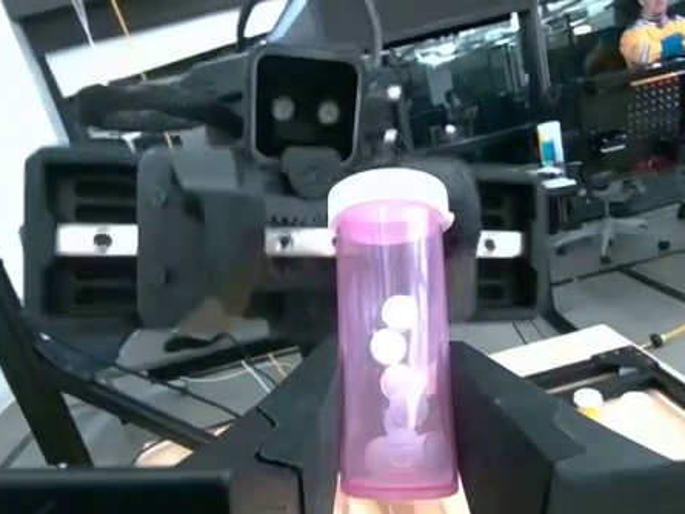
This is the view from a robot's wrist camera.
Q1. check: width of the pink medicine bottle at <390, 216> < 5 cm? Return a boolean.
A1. true

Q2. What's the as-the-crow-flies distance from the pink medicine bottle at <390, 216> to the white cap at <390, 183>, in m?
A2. The distance is about 0.007 m.

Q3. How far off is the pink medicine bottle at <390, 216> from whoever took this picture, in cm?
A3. The camera is 10.3 cm from the pink medicine bottle at <390, 216>.

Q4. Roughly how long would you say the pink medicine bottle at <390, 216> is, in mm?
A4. around 64 mm

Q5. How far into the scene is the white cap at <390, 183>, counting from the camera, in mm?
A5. It's 102 mm away.

